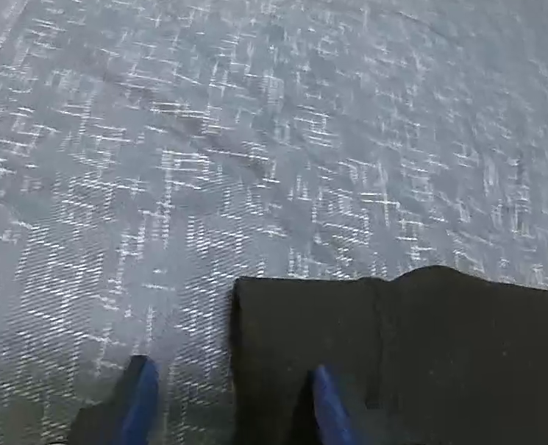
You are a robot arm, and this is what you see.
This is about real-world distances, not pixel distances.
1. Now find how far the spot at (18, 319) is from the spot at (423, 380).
13 cm
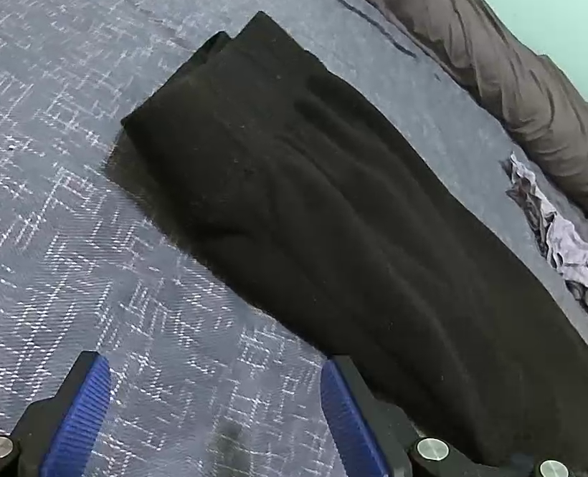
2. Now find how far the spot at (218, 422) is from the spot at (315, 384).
6 cm
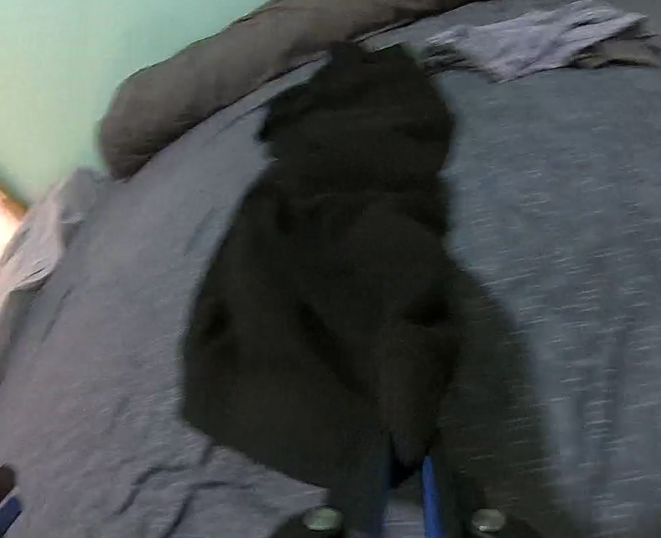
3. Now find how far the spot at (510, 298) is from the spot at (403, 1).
76 cm
